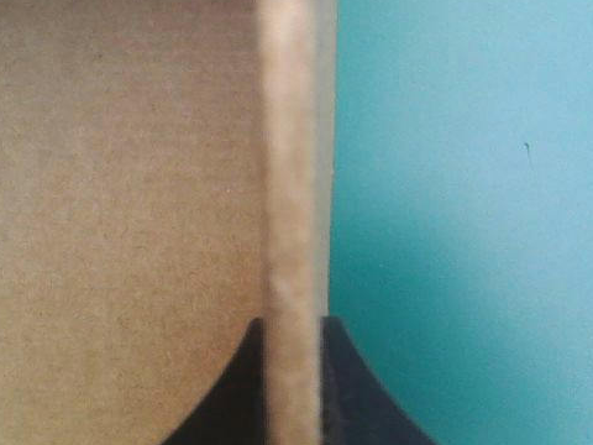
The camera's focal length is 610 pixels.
farthest of the spot at pixel <563, 335> and the spot at pixel <203, 37> = The spot at pixel <563, 335>
lens-to-spot at pixel <382, 50> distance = 34.2 cm
distance from camera to the spot at pixel <509, 373> = 29.1 cm
estimated 3D distance, the spot at pixel <382, 50> to the spot at pixel <407, 198> = 8.8 cm
spatial distance the spot at pixel <452, 436> to the spot at pixel <563, 335> = 7.0 cm
depth of the spot at pixel <407, 198> = 32.2 cm
the spot at pixel <368, 278> depth from viewpoint = 32.0 cm
the spot at pixel <452, 436> observed depth = 29.3 cm
